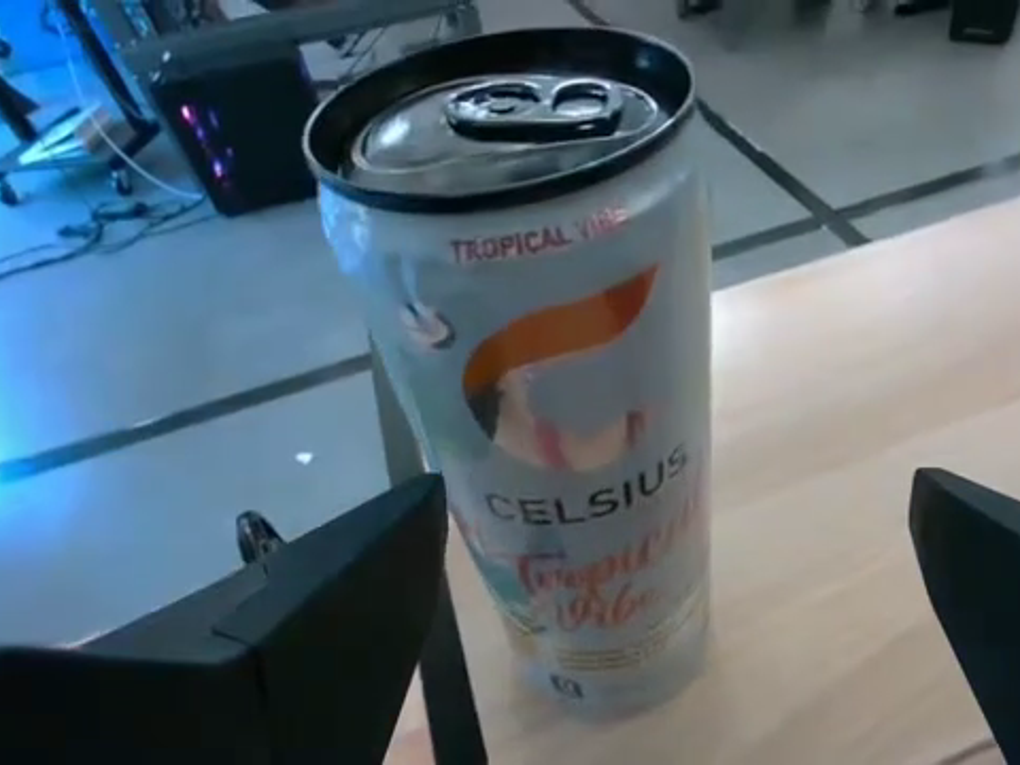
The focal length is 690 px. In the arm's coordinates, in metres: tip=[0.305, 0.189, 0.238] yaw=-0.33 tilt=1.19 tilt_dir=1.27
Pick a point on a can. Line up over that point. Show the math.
Can: pixel (513, 198)
Where the gripper would land: (686, 755)
Offset right in the image: about -0.020 m
Offset up in the image: about 0.018 m
Image right, in the arm's axes = (cos(yaw), sin(yaw)) = (cos(-0.33), sin(-0.33)) = (0.946, -0.324)
Image up, in the arm's axes = (-sin(yaw), cos(yaw)) = (0.324, 0.946)
Move = offset right * image right + offset up * image up = -0.020 * (0.946, -0.324) + 0.018 * (0.324, 0.946) = (-0.013, 0.024) m
New position = tip + move = (0.305, 0.189) + (-0.013, 0.024) = (0.292, 0.213) m
Distance to move = sqrt((-0.013)^2 + 0.024^2) = 0.027 m
Lined up before the move (within 0.02 m)? 0.027 >= 0.02, so no
